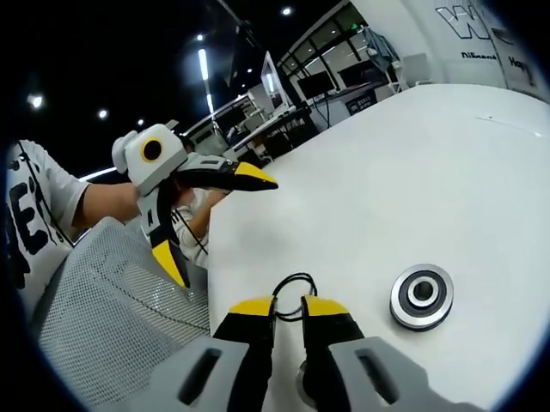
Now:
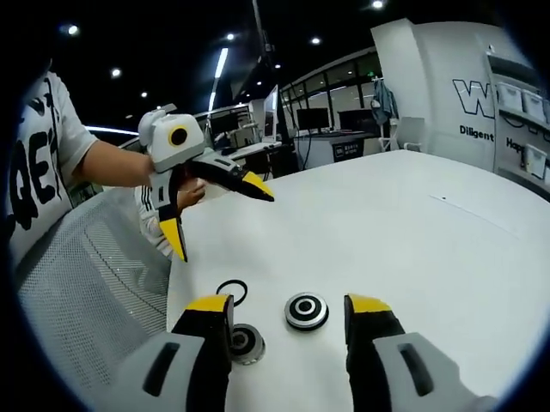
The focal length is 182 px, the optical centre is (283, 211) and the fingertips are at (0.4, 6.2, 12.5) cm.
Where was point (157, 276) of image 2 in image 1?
[195, 292]
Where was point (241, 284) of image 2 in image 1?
[303, 278]
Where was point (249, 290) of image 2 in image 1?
[317, 282]
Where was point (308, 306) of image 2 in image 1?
[427, 291]
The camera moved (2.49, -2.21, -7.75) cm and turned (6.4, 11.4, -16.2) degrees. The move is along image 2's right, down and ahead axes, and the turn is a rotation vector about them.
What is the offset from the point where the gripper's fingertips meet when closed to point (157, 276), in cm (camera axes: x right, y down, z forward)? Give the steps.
Match in image 1: (195, 292)
Lens distortion: too large to triangulate
Depth ≈ 24.0 cm
Right of the camera ≈ -21.3 cm
Down from the camera ≈ 11.1 cm
From the fingertips = (right, down, depth) − fingertips = (-21.3, 11.1, 24.0) − (0.4, 6.2, 12.5) = (-21.7, 4.9, 11.5) cm
Would the fingertips close on that exact spot? no
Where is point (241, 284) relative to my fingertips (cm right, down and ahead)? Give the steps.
Match in image 1: (303, 278)
Lens distortion: too large to triangulate
Depth ≈ 22.4 cm
Right of the camera ≈ -5.7 cm
Down from the camera ≈ 9.8 cm
From the fingertips = (right, down, depth) − fingertips = (-5.7, 9.8, 22.4) − (0.4, 6.2, 12.5) = (-6.1, 3.6, 9.9) cm
Would the fingertips close on that exact spot? no
